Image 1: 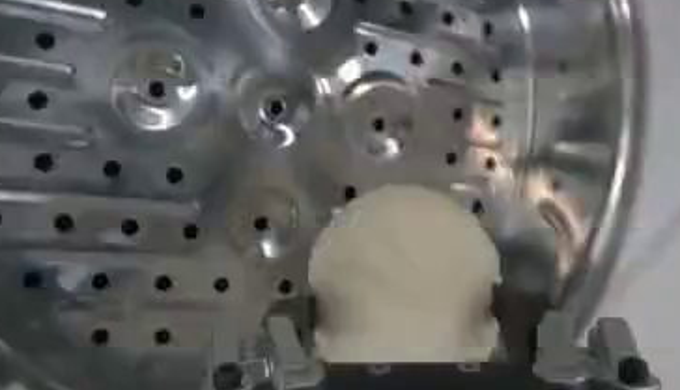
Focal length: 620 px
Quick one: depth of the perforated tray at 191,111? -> ~10.5 inches
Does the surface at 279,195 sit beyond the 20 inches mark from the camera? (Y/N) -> N
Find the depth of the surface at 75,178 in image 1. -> ~10.0 inches
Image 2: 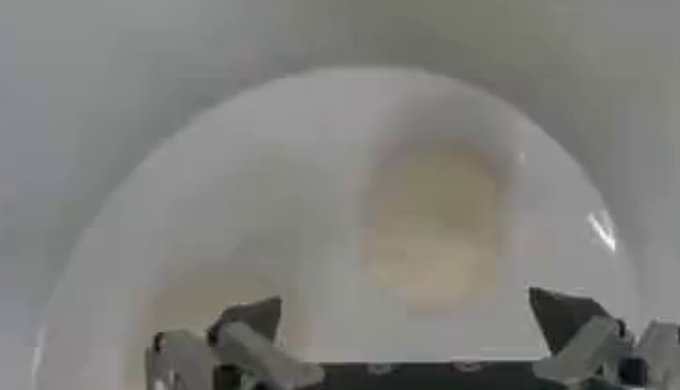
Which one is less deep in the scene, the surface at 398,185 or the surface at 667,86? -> the surface at 398,185
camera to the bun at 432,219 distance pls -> ~12.8 inches
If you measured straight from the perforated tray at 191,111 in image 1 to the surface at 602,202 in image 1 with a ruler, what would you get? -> ~7.3 inches
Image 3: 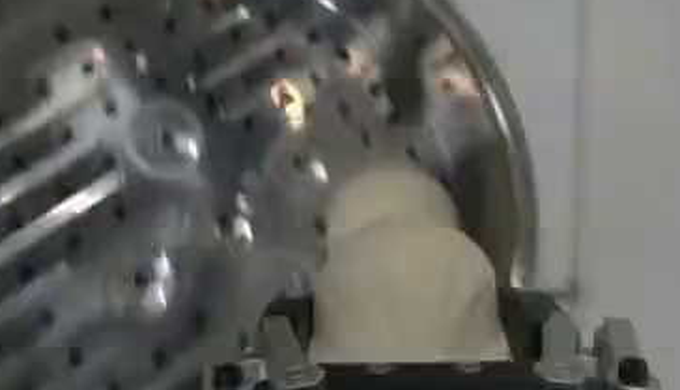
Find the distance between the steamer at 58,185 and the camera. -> ~12.2 inches
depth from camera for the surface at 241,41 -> ~13.8 inches
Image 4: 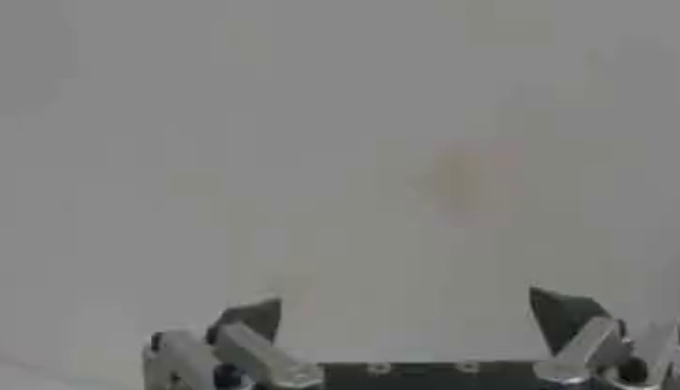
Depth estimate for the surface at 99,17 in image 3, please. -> ~12.9 inches
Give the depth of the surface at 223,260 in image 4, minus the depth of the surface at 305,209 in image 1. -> 15.4 inches
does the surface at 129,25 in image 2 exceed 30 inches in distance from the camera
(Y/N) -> N
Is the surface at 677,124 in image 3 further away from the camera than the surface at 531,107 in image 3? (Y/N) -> N
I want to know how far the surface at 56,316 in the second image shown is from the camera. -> ~11.1 inches
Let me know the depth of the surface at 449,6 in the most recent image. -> ~26.2 inches
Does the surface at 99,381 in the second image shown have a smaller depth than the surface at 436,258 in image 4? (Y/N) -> Y
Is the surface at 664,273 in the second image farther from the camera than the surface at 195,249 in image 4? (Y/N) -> N
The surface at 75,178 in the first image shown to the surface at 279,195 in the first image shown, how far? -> ~3.3 inches
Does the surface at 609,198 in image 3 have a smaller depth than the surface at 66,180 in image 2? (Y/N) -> N
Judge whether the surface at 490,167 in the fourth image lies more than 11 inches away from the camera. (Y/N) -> Y
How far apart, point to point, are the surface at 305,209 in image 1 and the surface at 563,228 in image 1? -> ~4.8 inches
